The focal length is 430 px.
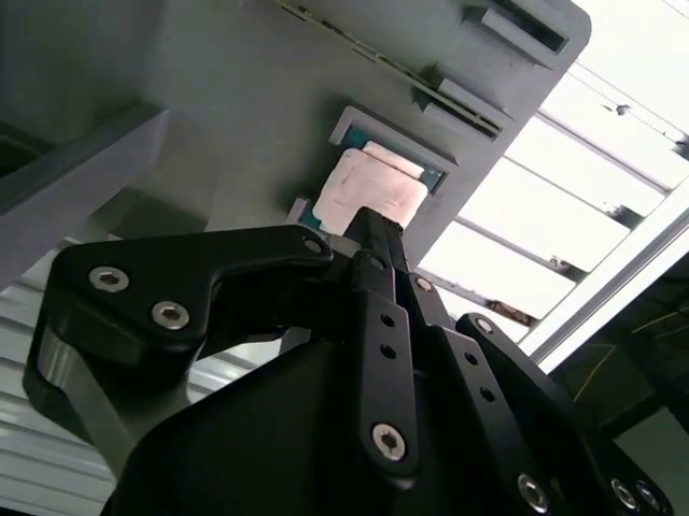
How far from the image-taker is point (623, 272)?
9.29 inches

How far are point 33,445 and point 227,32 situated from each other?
359mm

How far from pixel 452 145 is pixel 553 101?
0.049 m

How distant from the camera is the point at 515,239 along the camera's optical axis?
228 millimetres

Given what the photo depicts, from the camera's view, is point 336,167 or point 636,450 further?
point 636,450

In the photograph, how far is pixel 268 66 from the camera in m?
0.178

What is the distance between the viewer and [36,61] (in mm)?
180

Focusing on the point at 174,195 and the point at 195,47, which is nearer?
the point at 195,47

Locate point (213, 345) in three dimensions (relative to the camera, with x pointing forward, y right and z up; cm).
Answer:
(10.0, -3.0, -2.1)

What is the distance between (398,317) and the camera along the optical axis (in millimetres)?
100

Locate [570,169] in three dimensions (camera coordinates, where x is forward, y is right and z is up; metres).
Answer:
(0.206, 0.111, 0.042)

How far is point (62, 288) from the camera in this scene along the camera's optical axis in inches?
2.69

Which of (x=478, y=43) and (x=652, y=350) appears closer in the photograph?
(x=478, y=43)

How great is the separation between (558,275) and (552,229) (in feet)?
0.104

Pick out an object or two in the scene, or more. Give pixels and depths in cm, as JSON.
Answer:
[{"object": "cpu", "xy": [362, 185], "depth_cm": 19.1}]

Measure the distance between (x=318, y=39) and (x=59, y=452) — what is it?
37.6cm

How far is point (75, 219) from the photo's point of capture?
5.70 inches

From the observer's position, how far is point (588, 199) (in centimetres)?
21.5
